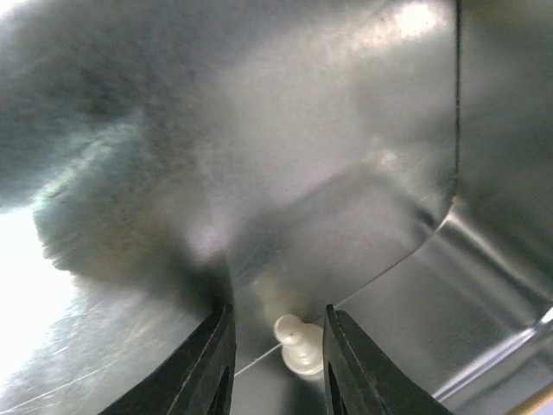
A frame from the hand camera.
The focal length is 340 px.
(1) What is the separation between the fingertips and the white pawn? Answer in millimeters. Format: JSON
Solution: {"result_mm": 25}
